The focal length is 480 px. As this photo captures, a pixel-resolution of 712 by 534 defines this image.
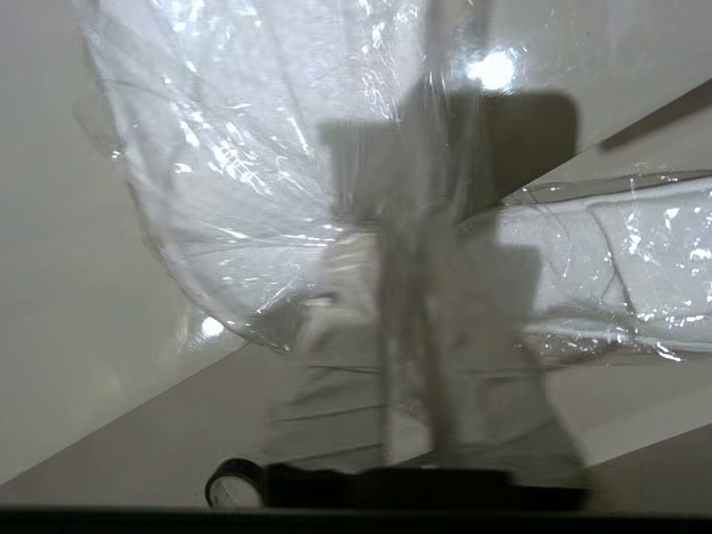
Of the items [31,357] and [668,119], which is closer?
[668,119]

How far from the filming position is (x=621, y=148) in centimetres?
30.3

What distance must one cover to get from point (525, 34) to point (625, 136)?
0.09 meters

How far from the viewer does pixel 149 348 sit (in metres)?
0.43

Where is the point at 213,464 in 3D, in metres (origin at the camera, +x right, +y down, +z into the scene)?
(-0.136, 0.188, 0.456)

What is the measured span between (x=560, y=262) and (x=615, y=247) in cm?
3.2

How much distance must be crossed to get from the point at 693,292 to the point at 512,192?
12.1 centimetres

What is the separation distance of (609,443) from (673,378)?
0.07 meters

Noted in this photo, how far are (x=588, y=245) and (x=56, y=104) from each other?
0.41 m

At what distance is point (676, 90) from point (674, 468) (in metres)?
0.28

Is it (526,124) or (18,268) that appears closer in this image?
(526,124)

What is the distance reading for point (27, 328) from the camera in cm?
45.3

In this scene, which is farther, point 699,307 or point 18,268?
point 18,268

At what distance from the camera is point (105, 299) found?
1.400 feet

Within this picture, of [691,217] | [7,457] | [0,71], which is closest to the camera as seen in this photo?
[691,217]

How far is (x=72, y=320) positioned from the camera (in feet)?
1.44

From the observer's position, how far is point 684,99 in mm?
288

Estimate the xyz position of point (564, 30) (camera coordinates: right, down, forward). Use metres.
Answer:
(0.126, -0.143, 0.287)

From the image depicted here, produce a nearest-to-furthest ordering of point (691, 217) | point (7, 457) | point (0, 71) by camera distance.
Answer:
point (691, 217) → point (0, 71) → point (7, 457)

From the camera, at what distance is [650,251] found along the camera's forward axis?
0.926 ft

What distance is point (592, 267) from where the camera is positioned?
0.30 metres

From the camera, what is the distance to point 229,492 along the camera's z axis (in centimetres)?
44.9

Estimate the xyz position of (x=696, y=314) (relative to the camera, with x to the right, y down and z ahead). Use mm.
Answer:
(205, 29, 285)
